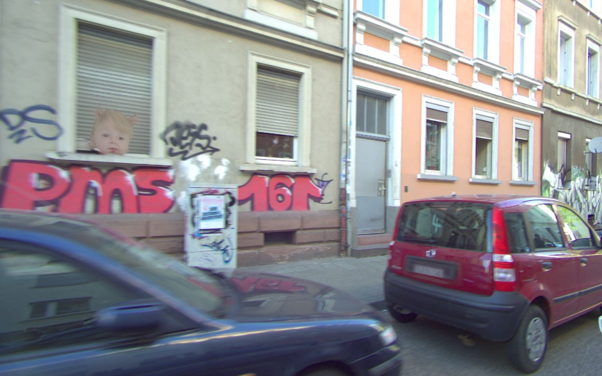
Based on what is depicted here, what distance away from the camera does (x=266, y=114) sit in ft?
20.6

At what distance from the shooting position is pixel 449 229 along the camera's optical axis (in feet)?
13.9

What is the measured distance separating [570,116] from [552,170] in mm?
2688

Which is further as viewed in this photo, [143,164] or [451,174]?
[451,174]

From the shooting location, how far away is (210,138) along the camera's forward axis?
5508mm

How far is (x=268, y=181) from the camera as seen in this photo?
615 centimetres

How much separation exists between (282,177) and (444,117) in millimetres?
5234

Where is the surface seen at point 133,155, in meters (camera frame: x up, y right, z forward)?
(0.47, -2.52, 4.85)

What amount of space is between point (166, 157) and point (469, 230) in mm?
4489

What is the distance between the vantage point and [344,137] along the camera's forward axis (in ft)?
22.6

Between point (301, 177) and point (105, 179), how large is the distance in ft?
11.1

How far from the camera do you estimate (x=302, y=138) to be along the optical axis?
647 cm

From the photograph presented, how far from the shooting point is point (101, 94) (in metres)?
4.91

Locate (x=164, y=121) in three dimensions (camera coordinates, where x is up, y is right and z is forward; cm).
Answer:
(102, -218, 516)

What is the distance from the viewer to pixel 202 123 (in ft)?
17.7

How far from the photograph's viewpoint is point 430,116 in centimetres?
850

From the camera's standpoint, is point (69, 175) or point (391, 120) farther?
point (391, 120)

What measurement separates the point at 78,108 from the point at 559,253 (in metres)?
6.33

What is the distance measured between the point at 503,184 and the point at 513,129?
6.13 ft

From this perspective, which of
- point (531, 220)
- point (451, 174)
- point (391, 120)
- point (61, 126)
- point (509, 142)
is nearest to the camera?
point (531, 220)

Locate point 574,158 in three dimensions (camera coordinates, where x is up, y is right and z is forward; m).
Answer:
(1.14, 11.14, 12.93)

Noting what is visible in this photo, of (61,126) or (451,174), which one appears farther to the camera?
(451,174)

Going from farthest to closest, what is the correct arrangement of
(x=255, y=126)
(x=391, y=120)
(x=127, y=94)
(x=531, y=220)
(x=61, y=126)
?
1. (x=391, y=120)
2. (x=255, y=126)
3. (x=127, y=94)
4. (x=61, y=126)
5. (x=531, y=220)
